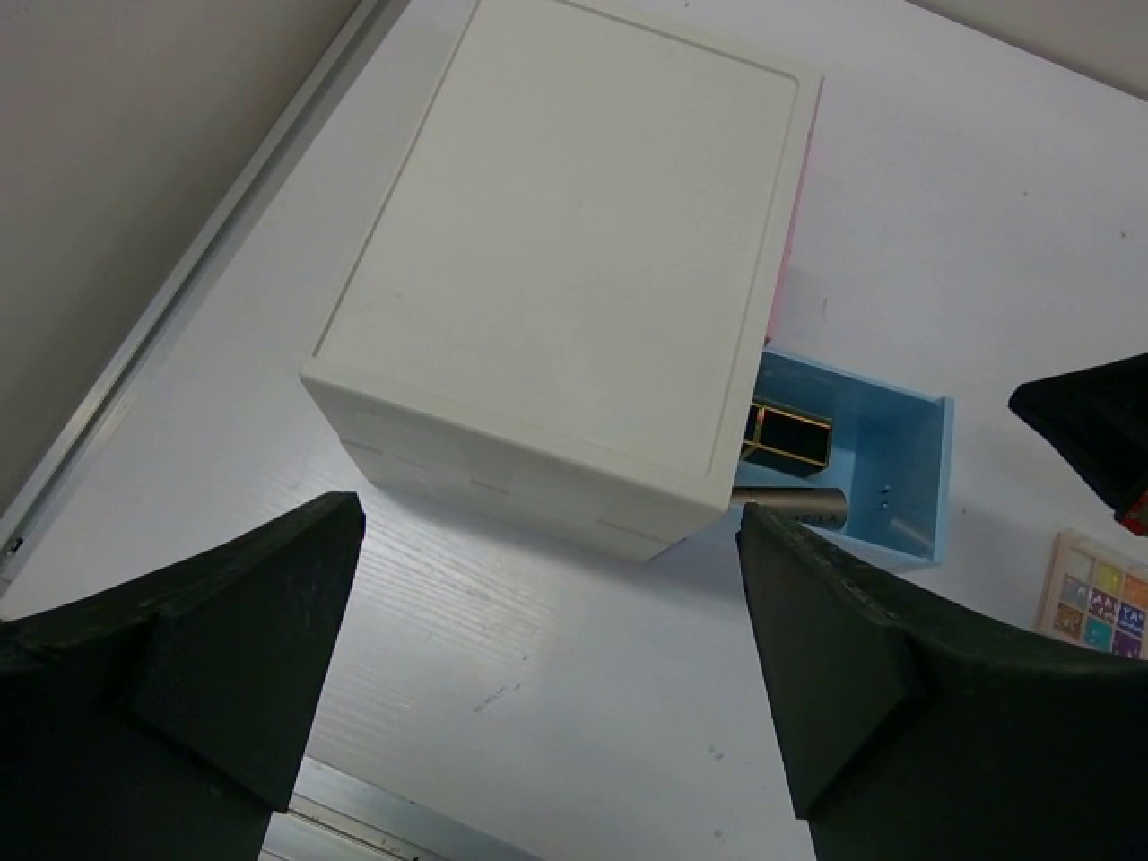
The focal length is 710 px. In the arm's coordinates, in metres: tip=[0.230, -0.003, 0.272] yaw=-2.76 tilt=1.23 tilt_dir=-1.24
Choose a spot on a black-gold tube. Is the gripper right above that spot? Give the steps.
Black-gold tube: pixel (791, 434)
Where the gripper would land: (498, 621)
Gap right in the picture ≈ 0.132 m
Gap up in the picture ≈ 0.080 m
Picture right, in the arm's axes = (cos(yaw), sin(yaw)) = (cos(-2.76), sin(-2.76)) = (-0.928, -0.372)
Picture up, in the arm's axes = (-sin(yaw), cos(yaw)) = (0.372, -0.928)
Move = gap right * picture right + gap up * picture up = 0.132 * (-0.928, -0.372) + 0.080 * (0.372, -0.928) = (-0.093, -0.123) m
New position = tip + move = (0.230, -0.003) + (-0.093, -0.123) = (0.137, -0.126) m
Length of the move = sqrt((-0.093)^2 + (-0.123)^2) = 0.154 m
Lined up (within 0.02 m)? 0.154 >= 0.02, so no
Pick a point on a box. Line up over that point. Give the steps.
Box: pixel (556, 269)
Where the gripper would land: (498, 621)
Gap right in the picture ≈ 0.012 m
Gap up in the picture ≈ 0.124 m
Picture right, in the arm's axes = (cos(yaw), sin(yaw)) = (cos(-2.76), sin(-2.76)) = (-0.928, -0.372)
Picture up, in the arm's axes = (-sin(yaw), cos(yaw)) = (0.372, -0.928)
Move = gap right * picture right + gap up * picture up = 0.012 * (-0.928, -0.372) + 0.124 * (0.372, -0.928) = (0.035, -0.120) m
New position = tip + move = (0.230, -0.003) + (0.035, -0.120) = (0.265, -0.123) m
Length of the move = sqrt(0.035^2 + (-0.120)^2) = 0.125 m
Lined up before the move (within 0.02 m)? 0.125 >= 0.02, so no
